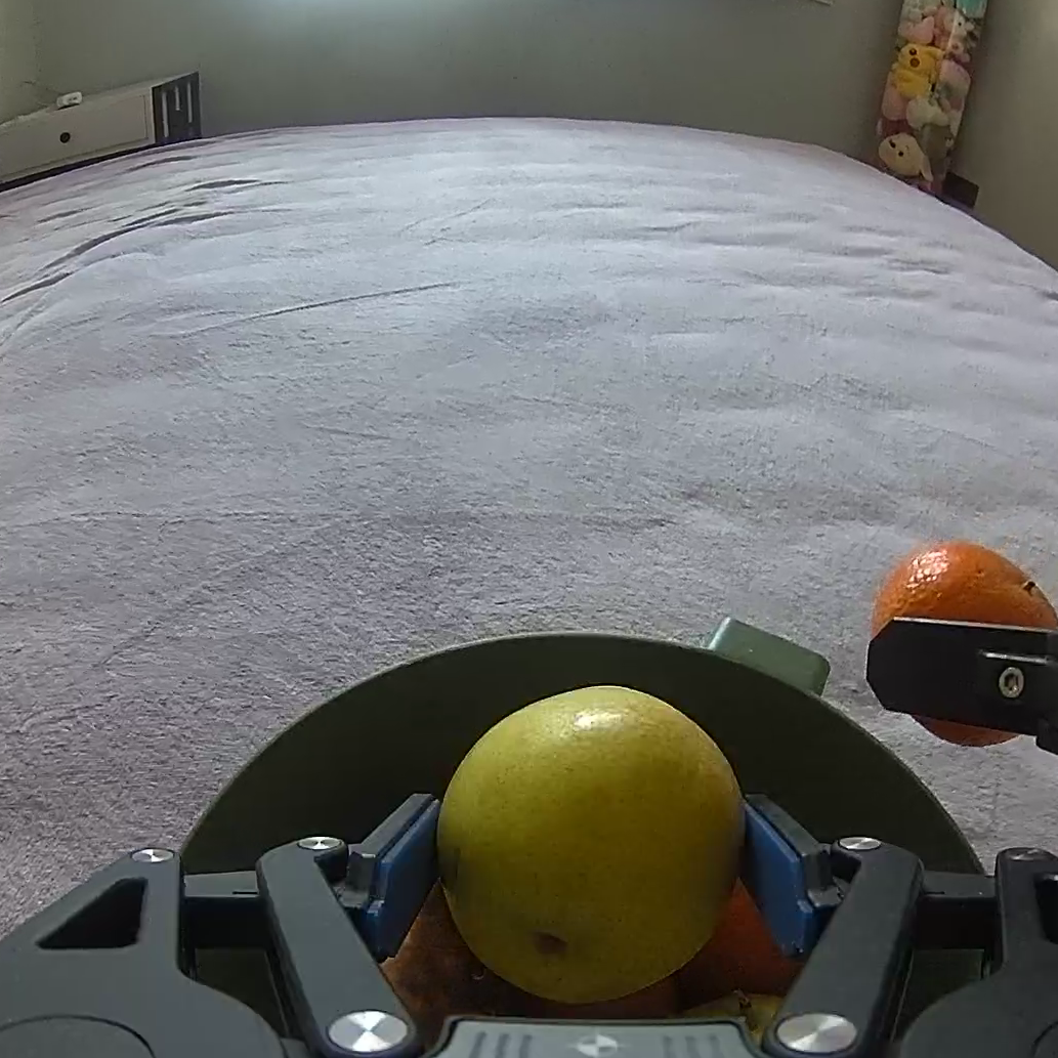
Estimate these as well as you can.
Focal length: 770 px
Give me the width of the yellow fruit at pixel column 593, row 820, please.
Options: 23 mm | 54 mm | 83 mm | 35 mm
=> 54 mm
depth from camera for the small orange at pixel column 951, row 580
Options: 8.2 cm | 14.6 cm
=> 14.6 cm
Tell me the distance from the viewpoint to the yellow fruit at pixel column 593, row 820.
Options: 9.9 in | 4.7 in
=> 4.7 in
